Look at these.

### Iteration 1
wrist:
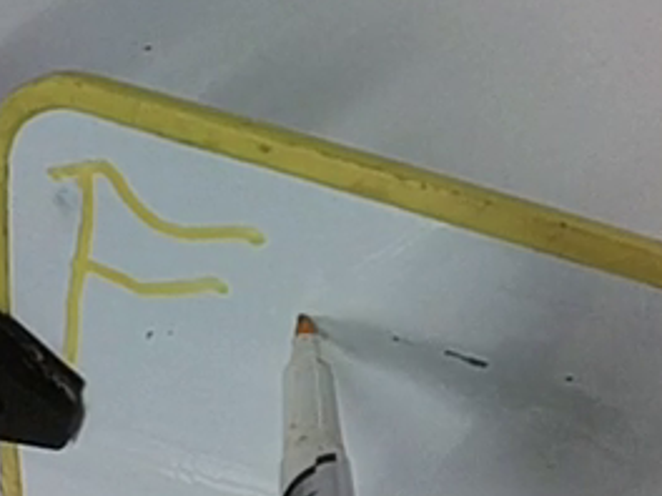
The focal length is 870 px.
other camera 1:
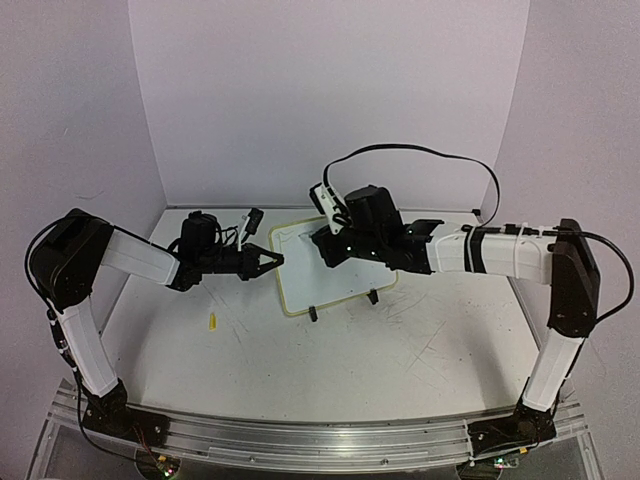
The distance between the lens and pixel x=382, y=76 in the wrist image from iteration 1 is 426 millimetres.
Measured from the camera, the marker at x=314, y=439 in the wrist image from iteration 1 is 120 millimetres away.

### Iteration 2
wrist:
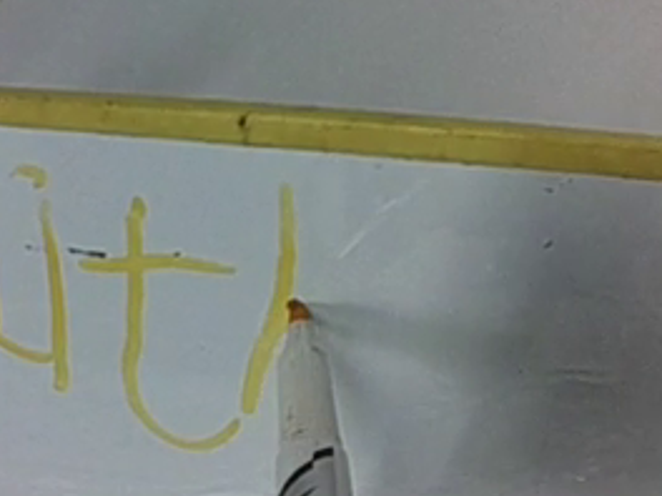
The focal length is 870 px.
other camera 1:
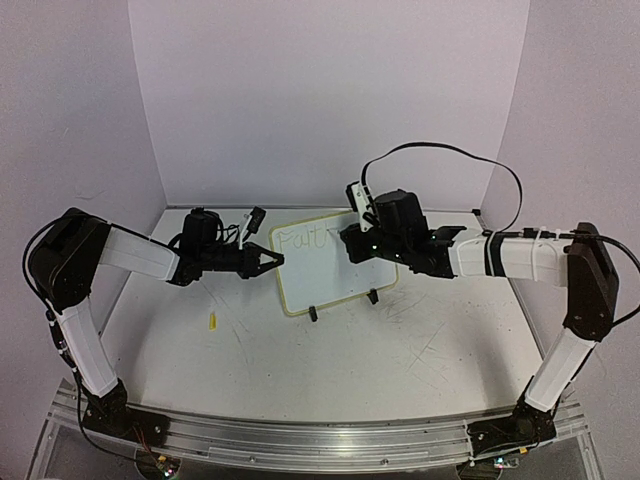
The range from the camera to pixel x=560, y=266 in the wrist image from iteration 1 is 132 millimetres.
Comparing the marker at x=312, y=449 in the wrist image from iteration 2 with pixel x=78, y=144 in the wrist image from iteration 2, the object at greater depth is pixel x=78, y=144 in the wrist image from iteration 2.
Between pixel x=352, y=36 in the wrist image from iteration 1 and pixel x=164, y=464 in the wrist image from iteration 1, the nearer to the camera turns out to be pixel x=164, y=464 in the wrist image from iteration 1.
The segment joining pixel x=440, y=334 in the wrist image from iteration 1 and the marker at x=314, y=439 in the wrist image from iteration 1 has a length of 34 millimetres.
